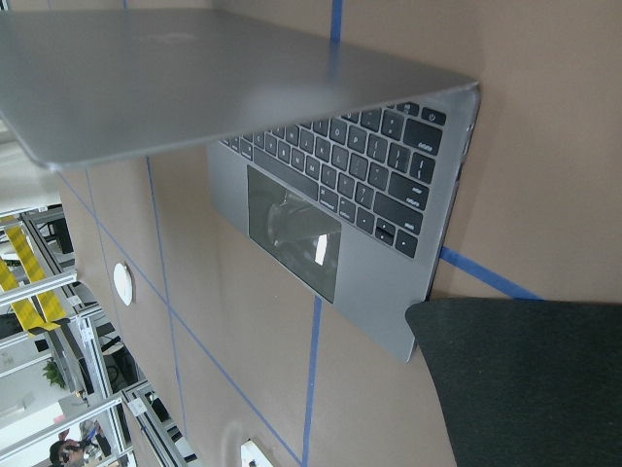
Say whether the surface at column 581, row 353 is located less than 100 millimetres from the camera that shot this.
No.
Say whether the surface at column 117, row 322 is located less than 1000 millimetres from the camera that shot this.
No.
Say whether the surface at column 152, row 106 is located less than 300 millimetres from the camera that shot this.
Yes.
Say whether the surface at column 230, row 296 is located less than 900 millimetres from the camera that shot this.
Yes.
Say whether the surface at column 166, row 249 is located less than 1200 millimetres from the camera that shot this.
Yes.
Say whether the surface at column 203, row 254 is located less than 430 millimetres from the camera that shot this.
No.
